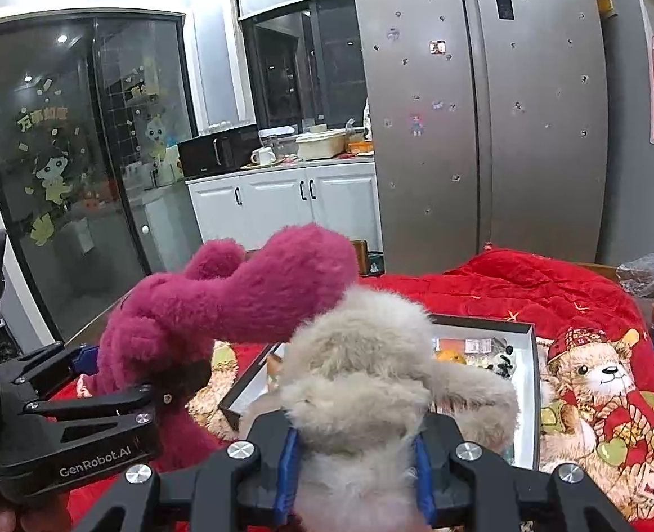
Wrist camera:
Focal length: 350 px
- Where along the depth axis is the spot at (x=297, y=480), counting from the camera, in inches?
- 3.4 in
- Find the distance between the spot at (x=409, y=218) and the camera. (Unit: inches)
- 52.1 in
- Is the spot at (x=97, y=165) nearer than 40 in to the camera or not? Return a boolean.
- false
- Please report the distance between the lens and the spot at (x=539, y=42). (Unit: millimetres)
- 828 mm
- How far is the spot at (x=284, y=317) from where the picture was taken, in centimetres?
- 12.6 cm
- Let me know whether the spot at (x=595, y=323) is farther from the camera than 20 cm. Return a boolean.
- true
